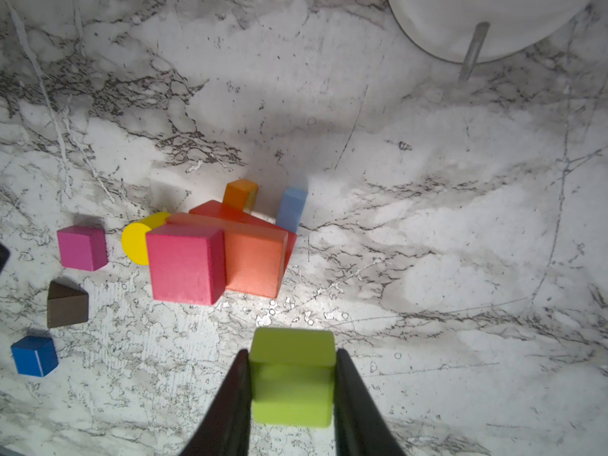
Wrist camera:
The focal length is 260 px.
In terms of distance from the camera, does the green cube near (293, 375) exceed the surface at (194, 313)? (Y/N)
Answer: N.
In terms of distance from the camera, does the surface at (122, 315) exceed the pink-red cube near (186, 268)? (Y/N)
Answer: Y.
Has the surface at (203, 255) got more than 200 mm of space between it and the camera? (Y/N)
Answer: N.
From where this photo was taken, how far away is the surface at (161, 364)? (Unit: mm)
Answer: ~242 mm.
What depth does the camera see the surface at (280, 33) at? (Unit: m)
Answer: ~0.160 m.
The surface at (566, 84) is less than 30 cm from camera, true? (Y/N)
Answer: Y.
